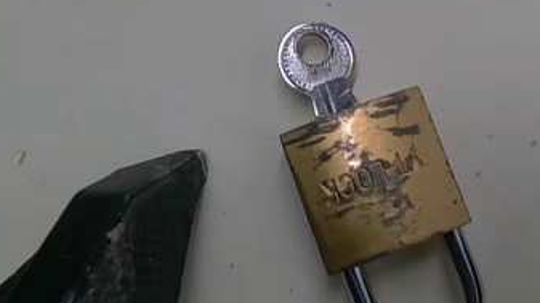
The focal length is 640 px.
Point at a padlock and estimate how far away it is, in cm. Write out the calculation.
Pixel: (375, 181)
Opposite edges: (308, 217), (449, 163)
Size in the image = sqrt((449 - 308)**2 + (217 - 163)**2) = 151 px
Actual size ~ 2.3 cm
Depth = focal length * actual size / size in the image = 640 * 2.3 / 151 = 9.7 cm
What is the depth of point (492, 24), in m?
0.114
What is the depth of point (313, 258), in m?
0.105
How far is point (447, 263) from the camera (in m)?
0.104
